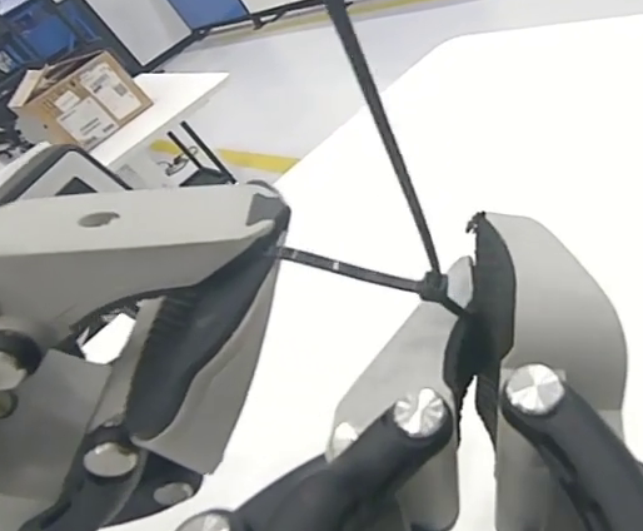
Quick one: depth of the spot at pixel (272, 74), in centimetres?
Around 333.7 centimetres

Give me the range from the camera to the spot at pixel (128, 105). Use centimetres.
Around 159.5 centimetres

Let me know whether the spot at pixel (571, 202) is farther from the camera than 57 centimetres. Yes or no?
No

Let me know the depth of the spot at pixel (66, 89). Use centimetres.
Around 154.1 centimetres

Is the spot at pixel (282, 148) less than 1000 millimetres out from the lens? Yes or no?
No

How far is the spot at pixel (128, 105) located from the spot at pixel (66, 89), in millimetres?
Around 126 millimetres

